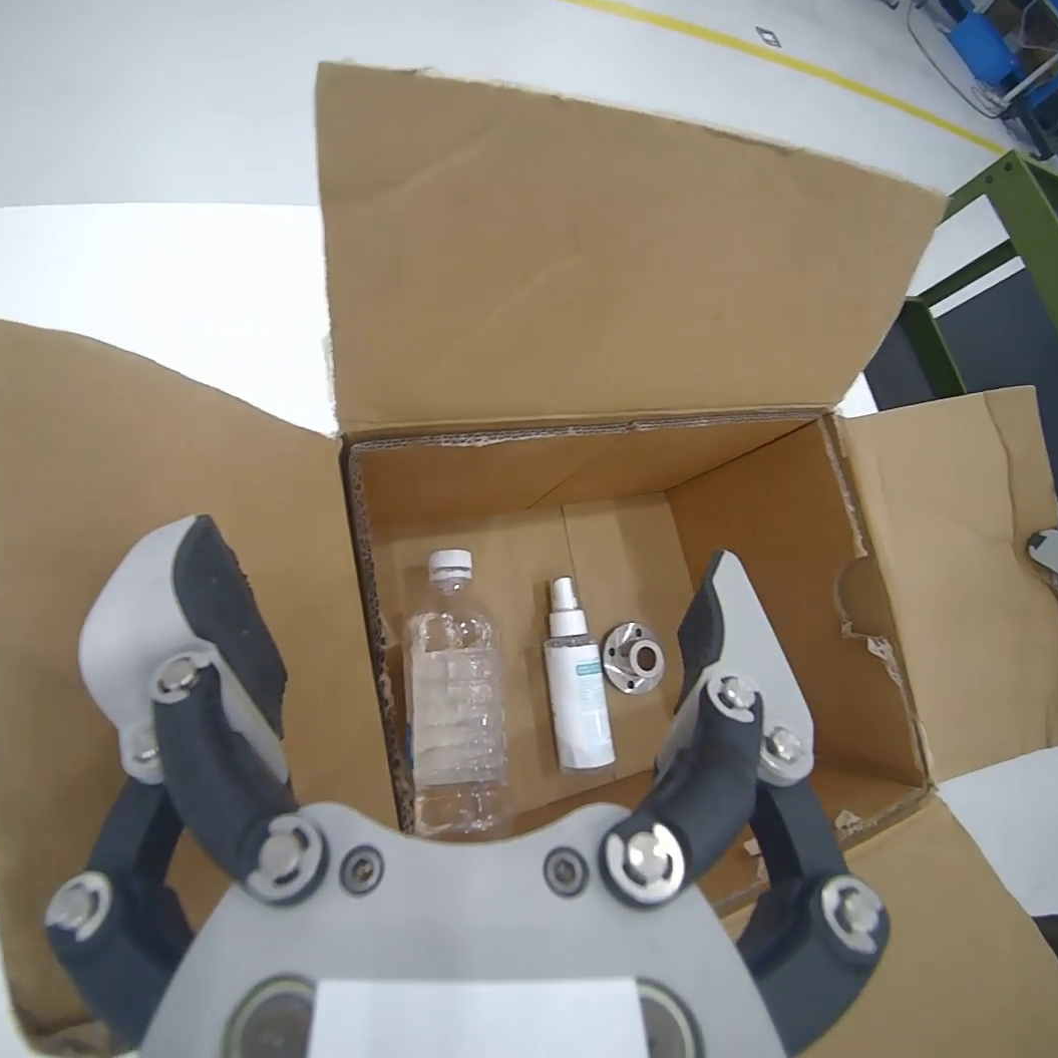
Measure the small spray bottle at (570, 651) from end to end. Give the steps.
Actual size ≈ 13.4 cm
Opposite edges: (560, 578), (588, 769)
Size in pixels = √((588 - 560)² + (769 - 578)²) = 193 px
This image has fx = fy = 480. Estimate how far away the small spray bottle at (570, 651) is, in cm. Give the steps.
Distance from the camera = focal length × actual size / size in pixels = 480 × 13.4 / 193 = 33.3 cm
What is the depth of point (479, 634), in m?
0.30
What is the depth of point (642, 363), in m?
0.22
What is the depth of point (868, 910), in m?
0.06
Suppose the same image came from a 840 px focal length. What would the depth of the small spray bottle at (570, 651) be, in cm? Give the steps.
Distance from the camera = focal length × actual size / size in pixels = 840 × 13.4 / 193 = 58.3 cm
